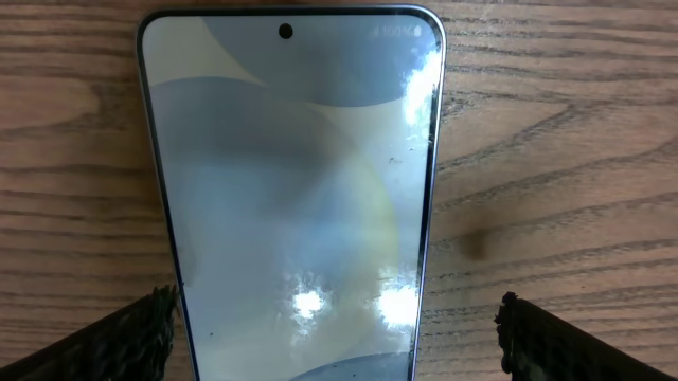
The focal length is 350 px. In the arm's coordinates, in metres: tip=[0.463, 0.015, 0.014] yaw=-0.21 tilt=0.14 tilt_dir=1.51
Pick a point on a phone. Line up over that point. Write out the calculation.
Phone: pixel (292, 90)
Spot straight below the gripper: (337, 291)
Error right in the picture ~ -0.012 m
Error up in the picture ~ 0.059 m
Picture right, in the arm's axes = (cos(yaw), sin(yaw)) = (cos(-0.21), sin(-0.21)) = (0.978, -0.208)
Picture up, in the arm's axes = (-sin(yaw), cos(yaw)) = (0.208, 0.978)
Move = error right * picture right + error up * picture up = -0.012 * (0.978, -0.208) + 0.059 * (0.208, 0.978) = (0.001, 0.060) m
New position = tip + move = (0.463, 0.015) + (0.001, 0.060) = (0.464, 0.075) m
Length of the move = sqrt(0.001**2 + 0.060**2) = 0.060 m
Already lined up (within 0.02 m)? 0.060 >= 0.02, so no
